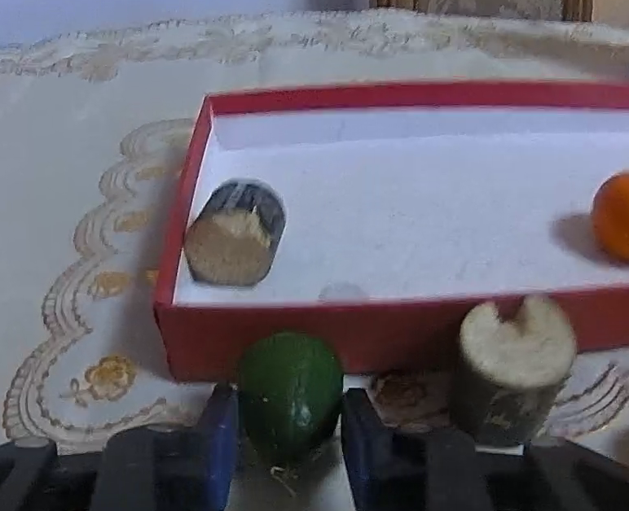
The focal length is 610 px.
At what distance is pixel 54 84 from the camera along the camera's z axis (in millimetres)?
474

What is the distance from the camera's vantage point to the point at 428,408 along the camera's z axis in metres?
0.184

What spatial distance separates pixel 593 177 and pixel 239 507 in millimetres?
251

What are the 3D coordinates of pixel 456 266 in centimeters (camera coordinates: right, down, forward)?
(5.7, 0.4, 24.1)

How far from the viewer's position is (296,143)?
33.4 centimetres

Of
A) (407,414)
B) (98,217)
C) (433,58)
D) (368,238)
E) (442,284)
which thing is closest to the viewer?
(407,414)

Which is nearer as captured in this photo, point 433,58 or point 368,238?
point 368,238

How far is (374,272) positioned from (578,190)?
5.10 inches

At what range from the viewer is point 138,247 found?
26.2 cm

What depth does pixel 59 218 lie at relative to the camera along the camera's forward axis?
28.8 centimetres

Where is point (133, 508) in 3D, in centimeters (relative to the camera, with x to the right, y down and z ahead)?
(-2.4, 3.4, 7.5)

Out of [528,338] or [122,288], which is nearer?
[528,338]

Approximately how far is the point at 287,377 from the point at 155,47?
19.12 inches

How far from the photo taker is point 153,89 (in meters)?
0.442

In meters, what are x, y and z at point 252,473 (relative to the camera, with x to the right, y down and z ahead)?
(-0.017, 0.062, 0.165)

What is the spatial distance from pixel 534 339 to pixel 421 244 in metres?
0.098

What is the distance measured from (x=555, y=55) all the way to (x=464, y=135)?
0.795 feet

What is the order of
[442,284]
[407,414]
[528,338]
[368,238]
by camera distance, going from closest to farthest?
[528,338] → [407,414] → [442,284] → [368,238]

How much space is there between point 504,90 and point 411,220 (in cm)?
12.3

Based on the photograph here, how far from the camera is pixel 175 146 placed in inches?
13.89

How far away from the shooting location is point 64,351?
8.13 inches

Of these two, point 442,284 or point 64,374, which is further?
point 442,284

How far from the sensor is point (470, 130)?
1.110ft
